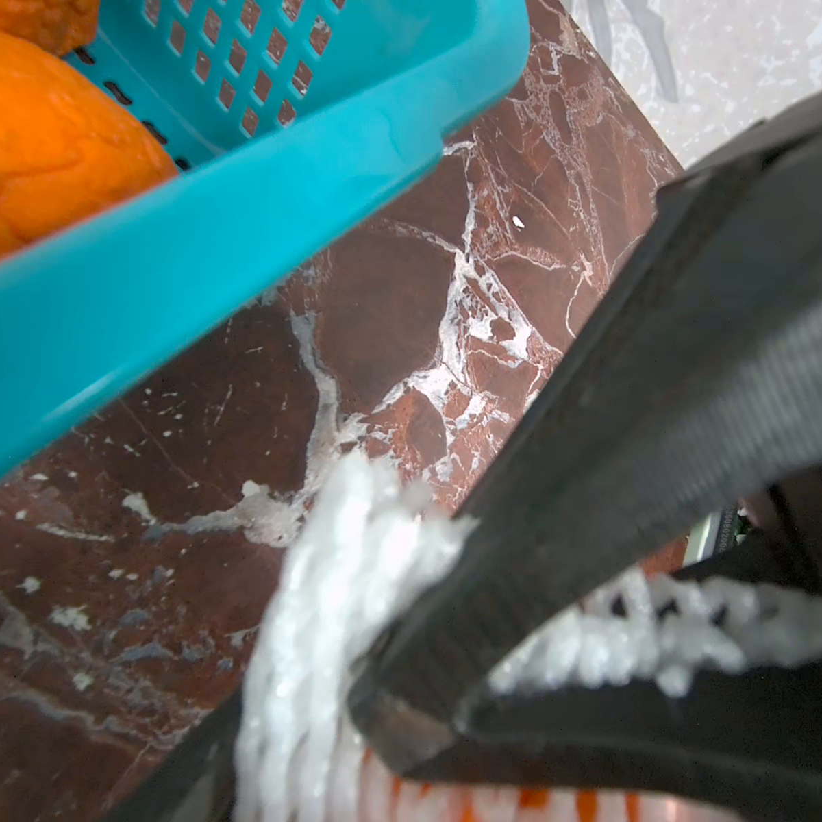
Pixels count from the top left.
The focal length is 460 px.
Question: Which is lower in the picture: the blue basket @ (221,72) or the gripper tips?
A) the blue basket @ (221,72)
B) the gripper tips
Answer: B) the gripper tips

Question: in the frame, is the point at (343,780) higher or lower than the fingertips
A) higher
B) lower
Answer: B) lower

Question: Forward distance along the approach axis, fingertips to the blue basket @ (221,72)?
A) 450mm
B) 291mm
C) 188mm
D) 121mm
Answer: D) 121mm

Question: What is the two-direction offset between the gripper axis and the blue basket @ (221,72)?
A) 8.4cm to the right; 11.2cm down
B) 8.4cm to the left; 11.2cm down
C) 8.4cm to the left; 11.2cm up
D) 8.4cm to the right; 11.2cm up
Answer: C) 8.4cm to the left; 11.2cm up

